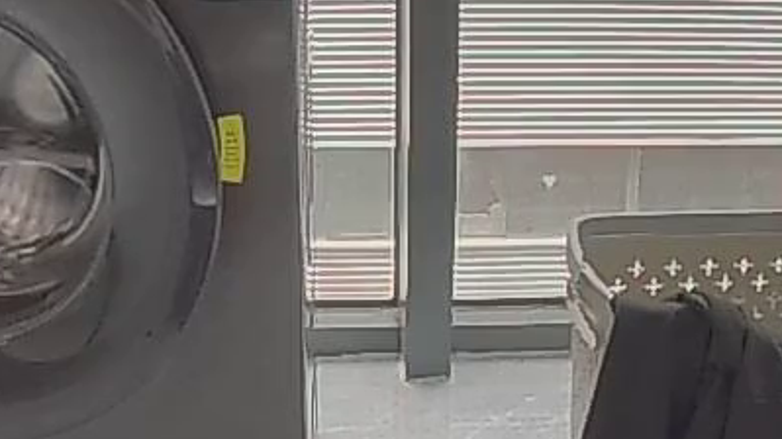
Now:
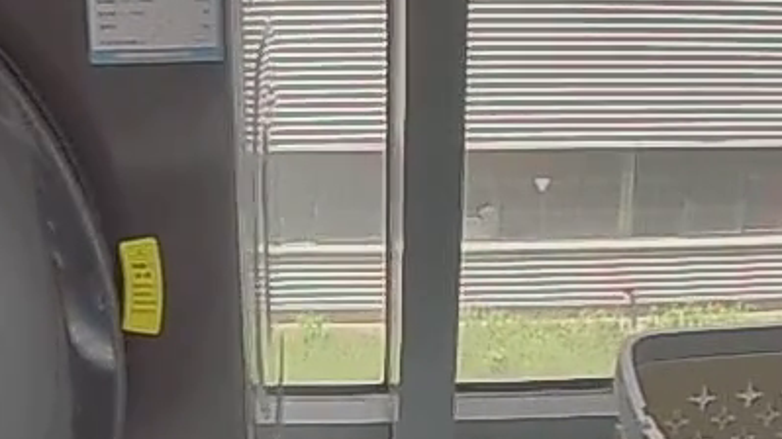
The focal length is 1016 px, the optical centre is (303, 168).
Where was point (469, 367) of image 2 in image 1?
[464, 285]
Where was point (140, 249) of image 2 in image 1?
[232, 124]
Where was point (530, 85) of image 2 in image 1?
[513, 49]
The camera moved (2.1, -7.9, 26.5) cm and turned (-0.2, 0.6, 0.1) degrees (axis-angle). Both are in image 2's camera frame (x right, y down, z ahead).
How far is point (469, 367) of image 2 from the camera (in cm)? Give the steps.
Match in image 1: (464, 285)
Lens distortion: small
Corrected for the turn = (464, 285) rotated by (0.2, -0.6, -0.1) degrees = (453, 281)
Shift in y = 281 - 367 = -86 px
Pixels from centre = 281 - 168 = 113 px
Depth = (focal length * move down - pixels from centre * move ahead) / shift = (1016 * (-7.9) - 113 * 26.5) / (-86) = (-8026.4 - 2994.5) / (-86) = -11020.9 / (-86) = 128.2 cm
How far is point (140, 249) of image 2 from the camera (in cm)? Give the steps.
Match in image 1: (232, 124)
Lens distortion: small
Corrected for the turn = (232, 124) rotated by (0.2, -0.6, -0.1) degrees = (221, 121)
Shift in y = 121 - 249 = -128 px
Pixels from centre = 121 - 168 = -47 px
Depth = (focal length * move down - pixels from centre * move ahead) / shift = (1016 * (-7.9) - (-47) * 26.5) / (-128) = (-8026.4 - (-1245.5)) / (-128) = -6780.9 / (-128) = 53.0 cm
